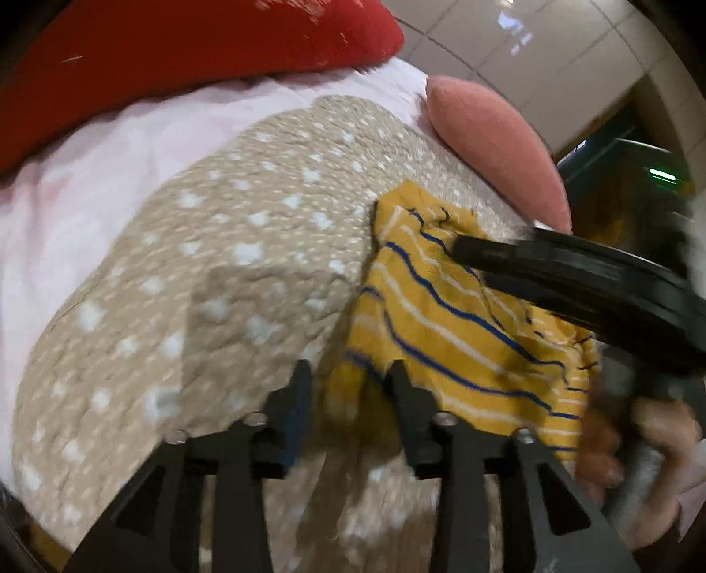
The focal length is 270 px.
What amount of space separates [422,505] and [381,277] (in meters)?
0.150

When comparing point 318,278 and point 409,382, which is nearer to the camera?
point 409,382

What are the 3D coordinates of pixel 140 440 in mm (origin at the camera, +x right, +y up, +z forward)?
(-92, -63, 79)

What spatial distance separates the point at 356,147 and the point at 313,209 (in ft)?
0.405

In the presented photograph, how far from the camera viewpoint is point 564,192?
1.328 feet

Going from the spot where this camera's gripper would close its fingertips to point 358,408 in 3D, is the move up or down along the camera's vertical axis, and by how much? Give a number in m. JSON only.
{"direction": "down", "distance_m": 0.022}

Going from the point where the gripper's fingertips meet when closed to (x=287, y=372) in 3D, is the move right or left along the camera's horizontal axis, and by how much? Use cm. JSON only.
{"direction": "left", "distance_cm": 3.2}

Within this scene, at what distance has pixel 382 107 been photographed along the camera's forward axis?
1.161 feet

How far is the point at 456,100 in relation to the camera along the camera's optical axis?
33.1 centimetres

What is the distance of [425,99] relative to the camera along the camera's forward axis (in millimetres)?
588

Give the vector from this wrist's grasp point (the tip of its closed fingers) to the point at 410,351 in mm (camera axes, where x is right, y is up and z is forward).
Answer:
(36, 1, 29)

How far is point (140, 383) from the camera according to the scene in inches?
3.57

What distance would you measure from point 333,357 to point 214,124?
0.221m

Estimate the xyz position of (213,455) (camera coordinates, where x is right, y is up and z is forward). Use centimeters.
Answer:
(-4.0, -4.7, 6.2)

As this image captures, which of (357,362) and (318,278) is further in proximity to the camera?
(318,278)

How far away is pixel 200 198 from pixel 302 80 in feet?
0.993

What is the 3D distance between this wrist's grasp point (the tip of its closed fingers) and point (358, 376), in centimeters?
0.6

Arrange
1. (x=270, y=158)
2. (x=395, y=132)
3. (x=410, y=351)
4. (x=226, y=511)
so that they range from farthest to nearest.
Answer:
(x=395, y=132) > (x=270, y=158) > (x=410, y=351) > (x=226, y=511)

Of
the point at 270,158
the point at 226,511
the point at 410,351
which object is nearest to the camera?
the point at 226,511

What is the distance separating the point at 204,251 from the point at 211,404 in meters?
0.083

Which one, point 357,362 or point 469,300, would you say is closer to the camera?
point 357,362

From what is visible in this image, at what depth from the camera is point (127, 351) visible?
0.305 ft

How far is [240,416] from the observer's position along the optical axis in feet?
0.359

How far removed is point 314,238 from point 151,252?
4.22 inches

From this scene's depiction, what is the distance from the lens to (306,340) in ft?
0.481

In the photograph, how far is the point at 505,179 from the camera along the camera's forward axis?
0.418 metres

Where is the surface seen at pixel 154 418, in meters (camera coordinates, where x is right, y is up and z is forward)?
(-0.086, -0.054, 0.087)
